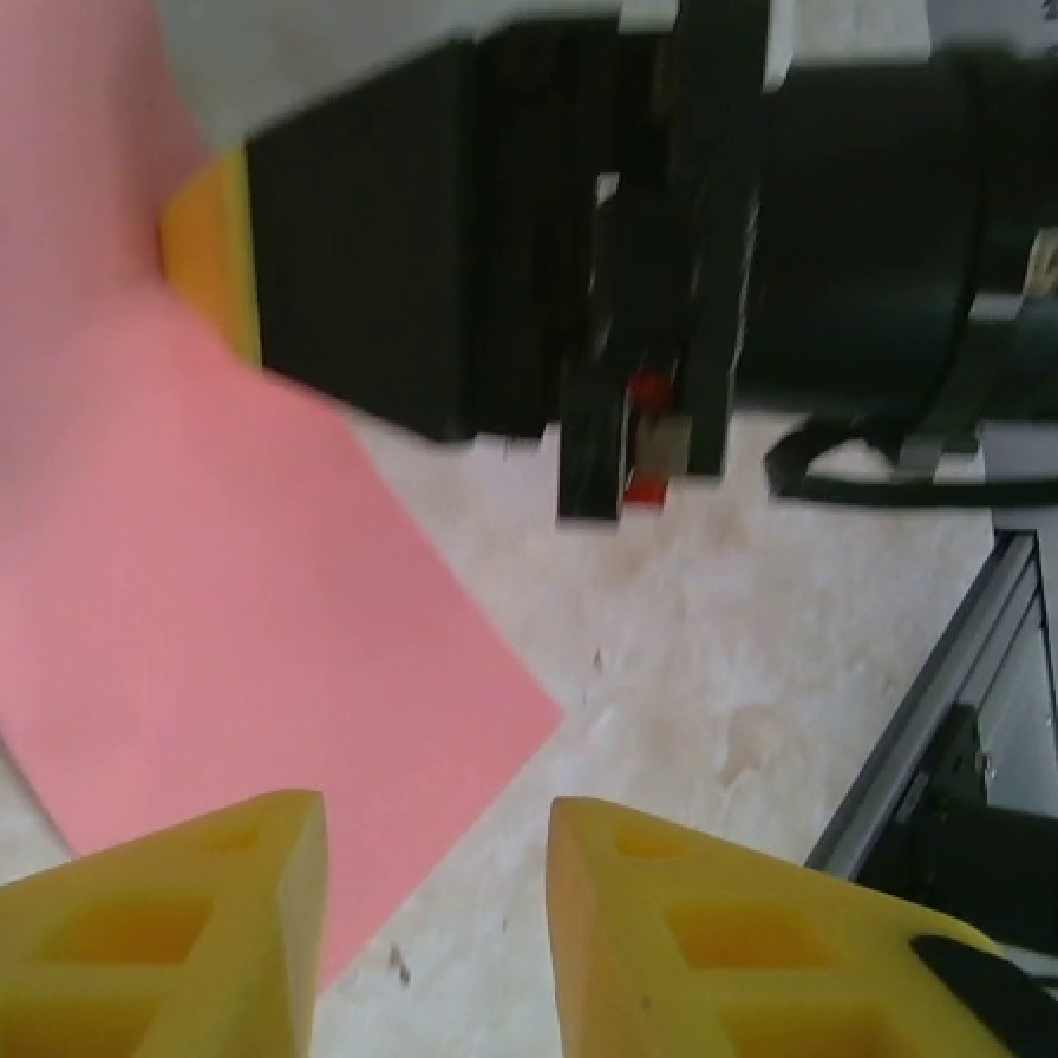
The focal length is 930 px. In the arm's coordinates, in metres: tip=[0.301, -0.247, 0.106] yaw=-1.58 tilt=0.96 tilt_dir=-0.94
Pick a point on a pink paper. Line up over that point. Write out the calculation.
Pink paper: pixel (197, 615)
Going straight down, the gripper lands at: (26, 722)
Offset right in the picture ≈ 0.032 m
Offset up in the picture ≈ 0.016 m
Picture right, in the arm's axes = (cos(yaw), sin(yaw)) = (cos(-1.58), sin(-1.58)) = (-0.009, -1.000)
Picture up, in the arm's axes = (-sin(yaw), cos(yaw)) = (1.000, -0.009)
Move = offset right × picture right + offset up × picture up = 0.032 × (-0.009, -1.000) + 0.016 × (1.000, -0.009) = (0.016, -0.032) m
Target = tip + move = (0.301, -0.247) + (0.016, -0.032) = (0.317, -0.279) m
Length of the move = √(0.016² + (-0.032)²) = 0.036 m
Lined up to begin with (within 0.02 m)? 0.036 ≥ 0.02, so no
